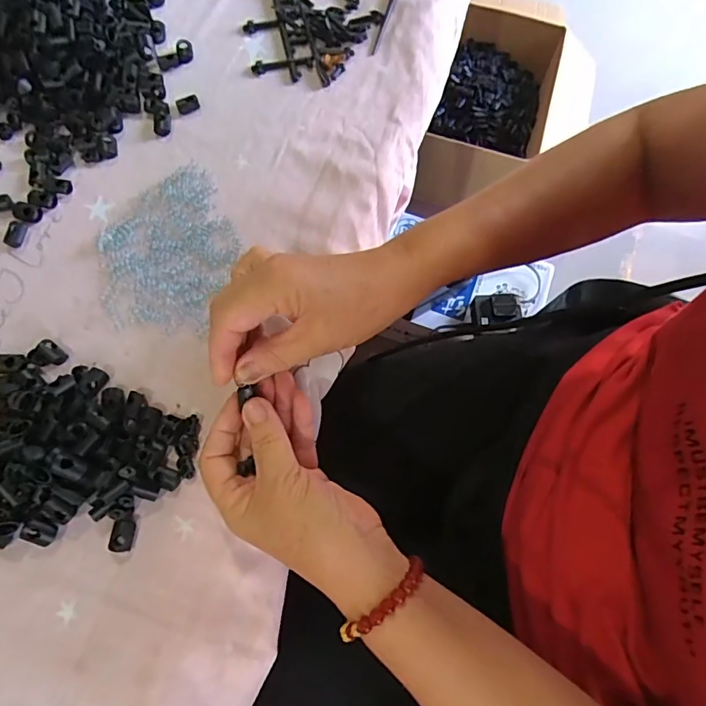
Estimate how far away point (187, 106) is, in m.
0.44
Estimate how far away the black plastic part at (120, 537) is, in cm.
32.0
